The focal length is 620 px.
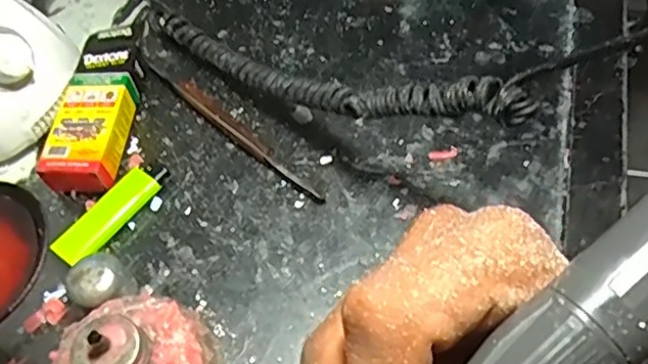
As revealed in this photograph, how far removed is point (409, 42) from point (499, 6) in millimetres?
72

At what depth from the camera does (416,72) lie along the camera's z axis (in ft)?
1.351

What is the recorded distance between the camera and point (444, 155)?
0.372 m

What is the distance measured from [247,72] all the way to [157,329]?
0.180m

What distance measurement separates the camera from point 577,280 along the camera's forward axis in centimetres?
14.1

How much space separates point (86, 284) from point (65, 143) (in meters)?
0.098

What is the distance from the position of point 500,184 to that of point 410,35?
0.425 ft

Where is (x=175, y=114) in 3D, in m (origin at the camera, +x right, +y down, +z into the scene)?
(-0.098, -0.045, 0.407)

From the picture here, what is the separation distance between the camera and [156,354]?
0.877ft

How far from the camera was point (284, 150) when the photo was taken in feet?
1.266

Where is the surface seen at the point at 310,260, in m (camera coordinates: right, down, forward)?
(-0.008, 0.044, 0.346)

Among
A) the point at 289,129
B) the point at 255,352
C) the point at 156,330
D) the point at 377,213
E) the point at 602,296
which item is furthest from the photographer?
the point at 289,129

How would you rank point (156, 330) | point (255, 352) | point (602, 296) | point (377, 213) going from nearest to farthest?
1. point (602, 296)
2. point (156, 330)
3. point (255, 352)
4. point (377, 213)

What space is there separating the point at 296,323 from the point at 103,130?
0.539 feet

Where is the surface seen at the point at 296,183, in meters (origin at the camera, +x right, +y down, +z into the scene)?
(-0.016, 0.001, 0.365)

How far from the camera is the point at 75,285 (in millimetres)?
316

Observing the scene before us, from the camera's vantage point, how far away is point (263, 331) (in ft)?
1.068

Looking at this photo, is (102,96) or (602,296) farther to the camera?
(102,96)

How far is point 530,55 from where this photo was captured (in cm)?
41.4

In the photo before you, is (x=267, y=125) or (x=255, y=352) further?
(x=267, y=125)

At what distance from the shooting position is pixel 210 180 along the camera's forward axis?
1.240 feet

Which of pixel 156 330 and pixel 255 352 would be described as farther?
pixel 255 352

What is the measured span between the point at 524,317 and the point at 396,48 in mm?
307
